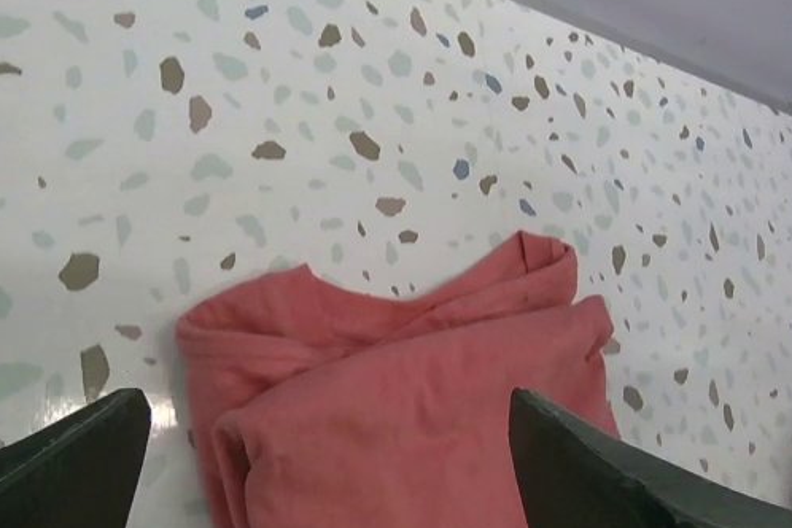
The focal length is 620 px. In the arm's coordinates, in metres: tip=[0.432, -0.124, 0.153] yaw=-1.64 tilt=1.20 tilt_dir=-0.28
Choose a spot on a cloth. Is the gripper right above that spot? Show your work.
Cloth: pixel (352, 412)
Going straight down, the gripper lands at: (180, 442)
Gap right in the picture ≈ 0.060 m
Gap up in the picture ≈ 0.012 m
Picture right, in the arm's axes = (cos(yaw), sin(yaw)) = (cos(-1.64), sin(-1.64)) = (-0.069, -0.998)
Picture up, in the arm's axes = (-sin(yaw), cos(yaw)) = (0.998, -0.069)
Move = gap right × picture right + gap up × picture up = 0.060 × (-0.069, -0.998) + 0.012 × (0.998, -0.069) = (0.008, -0.061) m
Target = tip + move = (0.432, -0.124) + (0.008, -0.061) = (0.440, -0.185) m
Length of the move = √(0.008² + (-0.061)²) = 0.062 m
Lined up (within 0.02 m)? 0.062 ≥ 0.02, so no
